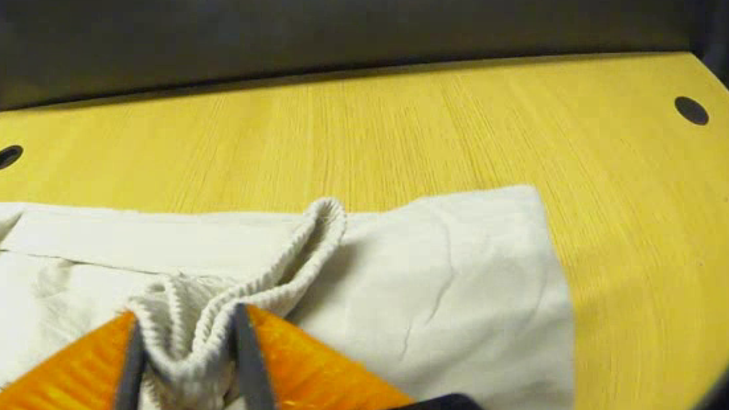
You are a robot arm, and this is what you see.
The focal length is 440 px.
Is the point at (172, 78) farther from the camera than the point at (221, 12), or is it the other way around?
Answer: The point at (172, 78)
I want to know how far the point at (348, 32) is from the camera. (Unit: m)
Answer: 0.403 metres
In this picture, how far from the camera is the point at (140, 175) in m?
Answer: 0.349 metres
